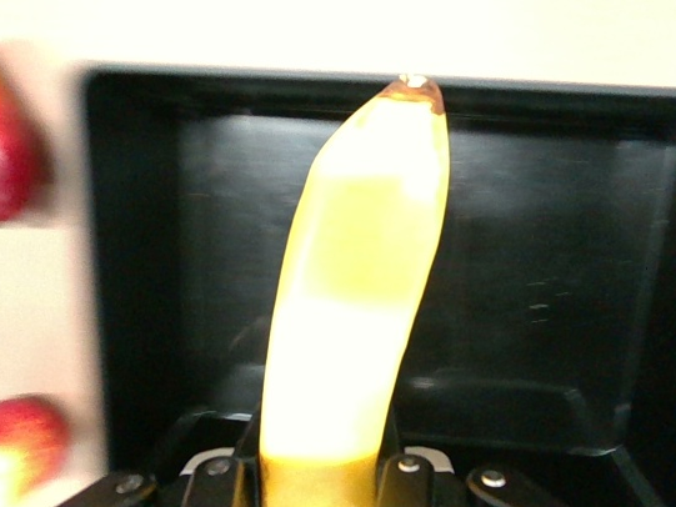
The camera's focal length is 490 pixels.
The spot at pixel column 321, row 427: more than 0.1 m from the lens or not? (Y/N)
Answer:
Y
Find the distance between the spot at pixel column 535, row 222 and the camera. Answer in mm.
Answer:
I'd say 297 mm.
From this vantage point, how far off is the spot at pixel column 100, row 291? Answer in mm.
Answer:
Depth: 241 mm.
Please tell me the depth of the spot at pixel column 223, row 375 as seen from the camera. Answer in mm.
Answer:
Around 352 mm.
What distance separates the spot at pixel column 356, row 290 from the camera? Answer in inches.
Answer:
Depth: 4.7 in.
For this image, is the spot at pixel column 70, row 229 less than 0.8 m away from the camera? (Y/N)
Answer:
Y
